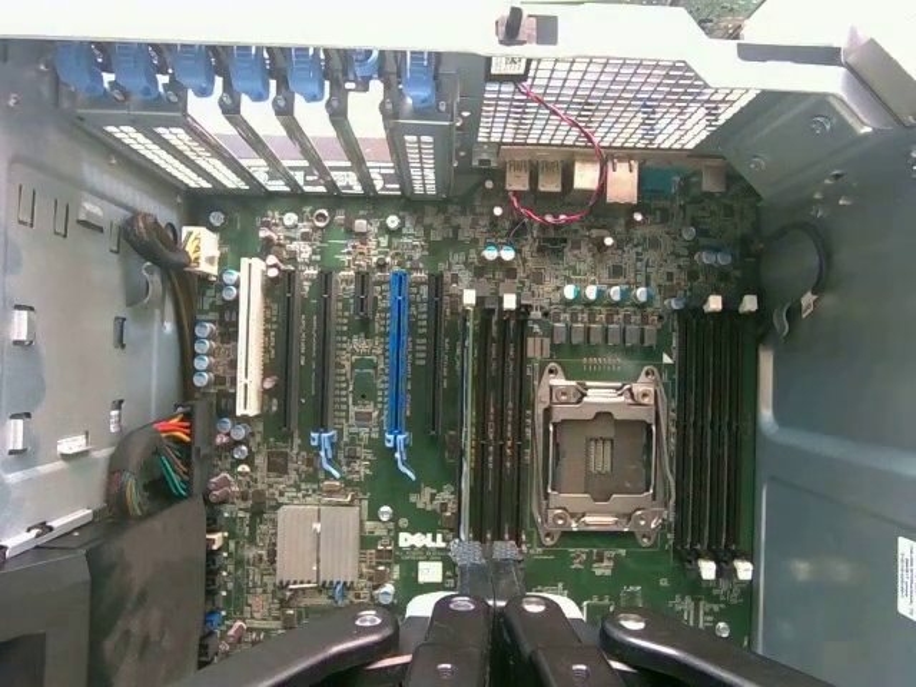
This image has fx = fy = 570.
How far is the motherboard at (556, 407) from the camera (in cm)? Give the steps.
Physical span ≈ 30.8 cm
Endpoints: (218, 411), (752, 405)
Apparent span = √((752 - 218)² + (411 - 405)²) = 534 px
Distance from the camera = focal length × physical span / apparent span = 570 × 30.8 / 534 = 32.9 cm
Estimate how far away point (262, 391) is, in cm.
32.0
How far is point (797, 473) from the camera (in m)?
0.291
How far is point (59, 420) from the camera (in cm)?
22.1
